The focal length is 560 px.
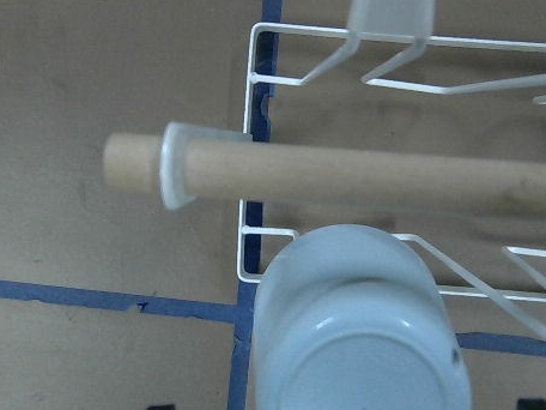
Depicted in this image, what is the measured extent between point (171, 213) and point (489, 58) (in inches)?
7.30

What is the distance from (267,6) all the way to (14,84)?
0.459ft

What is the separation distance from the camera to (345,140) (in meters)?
0.292

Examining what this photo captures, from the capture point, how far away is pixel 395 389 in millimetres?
141

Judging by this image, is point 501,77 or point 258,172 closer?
point 258,172

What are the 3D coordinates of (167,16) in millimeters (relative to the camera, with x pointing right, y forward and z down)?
(-55, 294, -98)

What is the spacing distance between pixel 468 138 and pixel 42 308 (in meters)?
0.249

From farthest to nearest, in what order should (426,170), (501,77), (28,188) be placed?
(28,188) > (501,77) > (426,170)

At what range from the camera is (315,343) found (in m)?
0.142

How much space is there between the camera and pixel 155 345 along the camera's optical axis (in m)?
0.312

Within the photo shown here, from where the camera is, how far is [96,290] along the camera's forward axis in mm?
311

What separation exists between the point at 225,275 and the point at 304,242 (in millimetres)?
113

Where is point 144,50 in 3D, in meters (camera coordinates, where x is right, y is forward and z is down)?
(-0.067, 0.296, -0.080)

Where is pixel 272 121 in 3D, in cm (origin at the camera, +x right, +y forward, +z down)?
(0.0, 29.4, -4.4)

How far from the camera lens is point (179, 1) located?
29.3cm

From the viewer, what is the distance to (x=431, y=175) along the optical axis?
0.121m

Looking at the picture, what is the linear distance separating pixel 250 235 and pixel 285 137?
0.056 meters

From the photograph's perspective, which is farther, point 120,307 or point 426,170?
point 120,307

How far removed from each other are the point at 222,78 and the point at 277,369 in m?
0.188

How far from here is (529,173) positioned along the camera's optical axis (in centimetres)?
11.9

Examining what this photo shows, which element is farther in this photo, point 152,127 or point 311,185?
point 152,127

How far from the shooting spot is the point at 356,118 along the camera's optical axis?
291 mm

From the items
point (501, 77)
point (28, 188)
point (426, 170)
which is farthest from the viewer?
point (28, 188)
